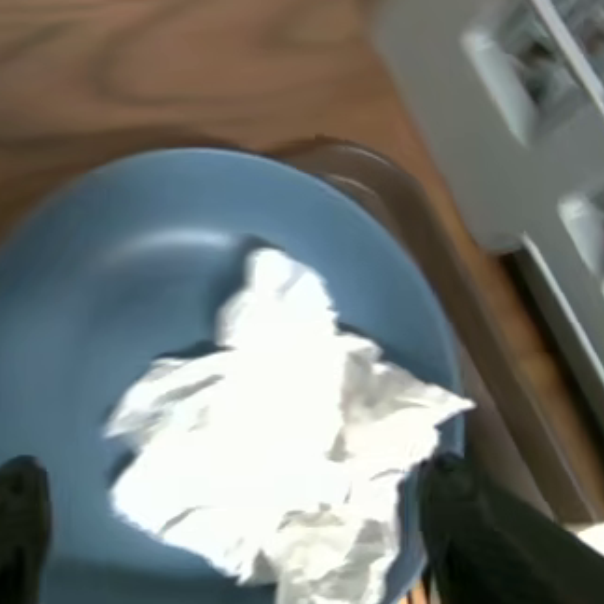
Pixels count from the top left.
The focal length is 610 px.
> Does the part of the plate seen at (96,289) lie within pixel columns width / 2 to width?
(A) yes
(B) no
B
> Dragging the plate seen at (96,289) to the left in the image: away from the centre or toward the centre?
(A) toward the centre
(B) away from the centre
B
